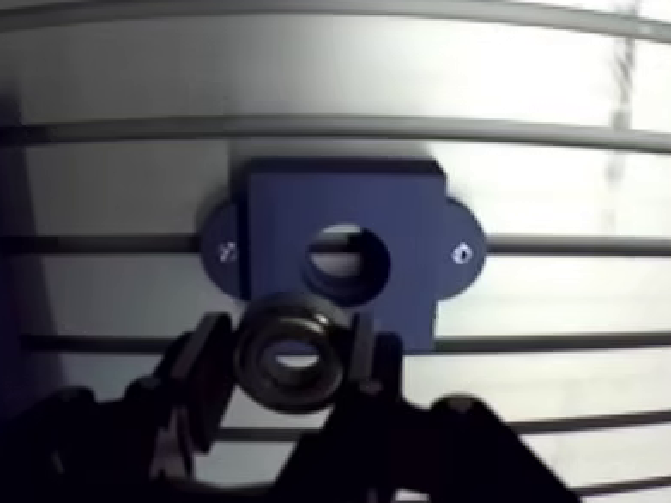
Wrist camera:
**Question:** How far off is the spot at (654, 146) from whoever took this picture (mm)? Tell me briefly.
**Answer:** The range from the camera to the spot at (654, 146) is 268 mm.

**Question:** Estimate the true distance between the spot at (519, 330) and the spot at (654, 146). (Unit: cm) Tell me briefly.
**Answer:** distance from the spot at (519, 330) to the spot at (654, 146) is roughly 10.6 cm

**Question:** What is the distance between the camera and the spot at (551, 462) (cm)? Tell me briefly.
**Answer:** In camera coordinates, the spot at (551, 462) has a depth of 32.7 cm.

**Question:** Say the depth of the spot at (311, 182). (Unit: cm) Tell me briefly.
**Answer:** From the viewpoint of this photo, the spot at (311, 182) is 24.3 cm away.

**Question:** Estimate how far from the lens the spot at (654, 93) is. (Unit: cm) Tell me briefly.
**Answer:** From where the picture was taken, the spot at (654, 93) is about 25.5 cm away.

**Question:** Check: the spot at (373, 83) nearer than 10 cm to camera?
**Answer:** no

